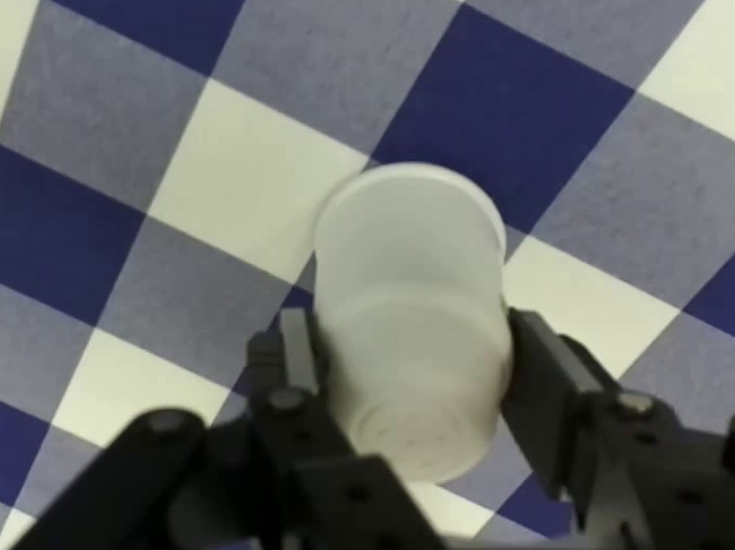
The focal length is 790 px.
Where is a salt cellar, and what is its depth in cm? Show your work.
Pixel: (411, 305)
Edges: (319, 330), (506, 318)
Apparent span = sqrt((506 - 319)**2 + (330 - 318)**2) = 187 px
True span ~ 3.7 cm
Depth = focal length * true span / apparent span = 790 * 3.7 / 187 = 15.6 cm
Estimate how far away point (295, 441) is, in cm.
11.7
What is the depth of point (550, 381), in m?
0.14
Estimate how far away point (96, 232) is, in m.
0.21
